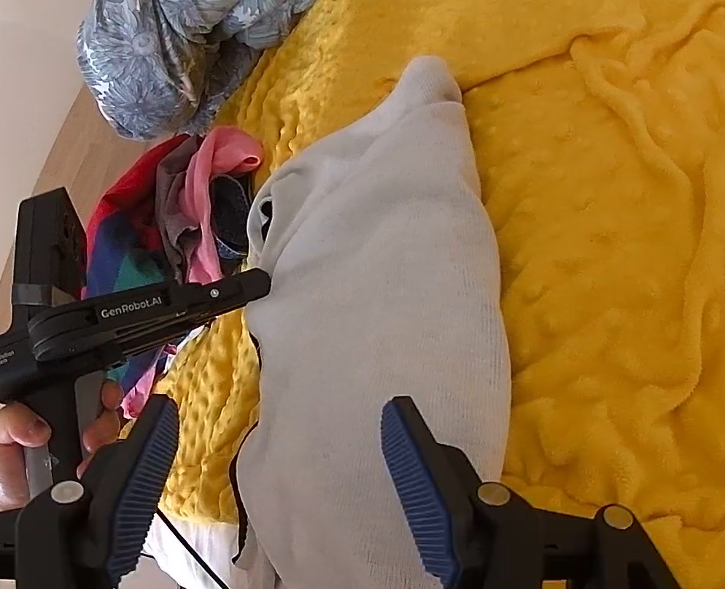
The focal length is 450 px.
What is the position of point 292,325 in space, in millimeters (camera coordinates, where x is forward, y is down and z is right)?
(226, 16, -35)

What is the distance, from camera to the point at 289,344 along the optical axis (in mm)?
221

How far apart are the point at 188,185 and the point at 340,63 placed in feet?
0.648

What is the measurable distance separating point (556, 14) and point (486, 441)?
0.222 meters

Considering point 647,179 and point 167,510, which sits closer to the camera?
point 647,179

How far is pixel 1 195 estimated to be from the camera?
0.921m

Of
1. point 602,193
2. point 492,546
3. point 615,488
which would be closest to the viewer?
point 492,546

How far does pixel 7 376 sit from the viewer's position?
0.489ft

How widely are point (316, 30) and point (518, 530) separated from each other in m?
0.554

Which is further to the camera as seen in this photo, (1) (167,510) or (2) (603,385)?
(1) (167,510)

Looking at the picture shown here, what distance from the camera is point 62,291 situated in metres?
0.191

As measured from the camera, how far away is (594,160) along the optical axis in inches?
6.70

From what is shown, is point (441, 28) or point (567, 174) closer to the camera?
point (567, 174)

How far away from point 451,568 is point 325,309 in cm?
15.5

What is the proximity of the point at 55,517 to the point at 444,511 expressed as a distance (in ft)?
0.227

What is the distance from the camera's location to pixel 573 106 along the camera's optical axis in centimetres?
18.4

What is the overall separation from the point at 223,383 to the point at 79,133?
44.63 inches

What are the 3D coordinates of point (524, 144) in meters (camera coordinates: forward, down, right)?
(0.206, -0.073, 0.083)

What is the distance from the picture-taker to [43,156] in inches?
39.44

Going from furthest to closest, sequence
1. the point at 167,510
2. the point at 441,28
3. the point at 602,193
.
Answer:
the point at 167,510, the point at 441,28, the point at 602,193

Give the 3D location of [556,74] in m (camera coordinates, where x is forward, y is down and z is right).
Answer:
(0.194, -0.109, 0.104)

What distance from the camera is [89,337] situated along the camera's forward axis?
0.160 m

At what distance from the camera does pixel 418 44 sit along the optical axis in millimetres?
300
